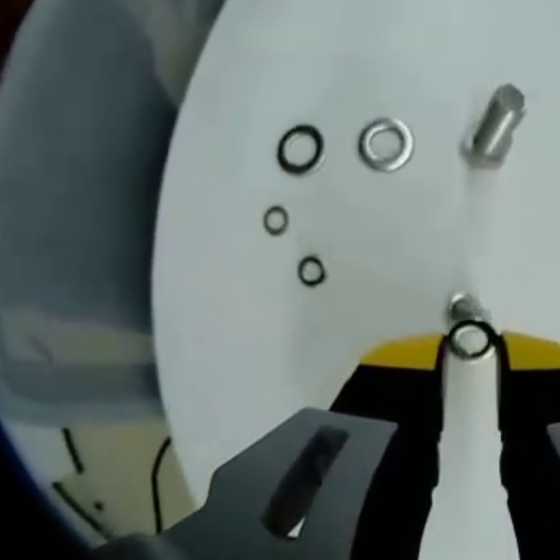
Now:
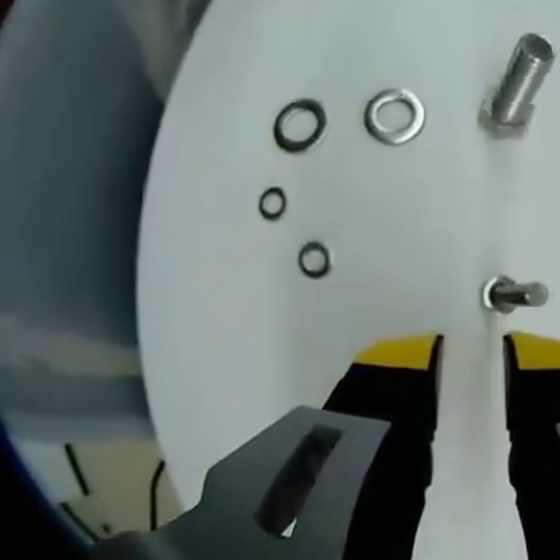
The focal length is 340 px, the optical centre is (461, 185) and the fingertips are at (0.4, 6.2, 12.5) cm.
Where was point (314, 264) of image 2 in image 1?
[312, 275]
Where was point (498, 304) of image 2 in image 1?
[458, 319]
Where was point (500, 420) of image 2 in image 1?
[491, 420]
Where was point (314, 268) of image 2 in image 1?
[312, 278]
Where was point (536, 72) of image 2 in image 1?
[510, 121]
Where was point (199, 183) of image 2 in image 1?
[209, 198]
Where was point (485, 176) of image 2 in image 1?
[465, 203]
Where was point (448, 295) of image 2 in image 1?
[428, 305]
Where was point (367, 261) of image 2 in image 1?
[361, 272]
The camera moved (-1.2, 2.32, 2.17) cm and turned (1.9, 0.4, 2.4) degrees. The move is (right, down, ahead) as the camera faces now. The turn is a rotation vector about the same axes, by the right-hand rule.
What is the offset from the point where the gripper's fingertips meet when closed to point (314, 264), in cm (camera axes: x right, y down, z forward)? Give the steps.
In image 1: (312, 275)
Lens distortion: too large to triangulate
Depth ≈ 16.2 cm
Right of the camera ≈ -7.6 cm
Down from the camera ≈ 4.1 cm
From the fingertips = (right, down, depth) - fingertips = (-7.6, 4.1, 16.2) - (0.4, 6.2, 12.5) = (-8.0, -2.1, 3.7) cm
Would closing now pinch that exact spot? no
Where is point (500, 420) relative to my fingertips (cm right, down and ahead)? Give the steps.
In image 1: (491, 420)
Lens distortion: too large to triangulate
Depth ≈ 14.9 cm
Right of the camera ≈ 2.1 cm
Down from the camera ≈ 12.5 cm
From the fingertips = (right, down, depth) - fingertips = (2.1, 12.5, 14.9) - (0.4, 6.2, 12.5) = (1.7, 6.3, 2.4) cm
Would closing now pinch that exact spot? no
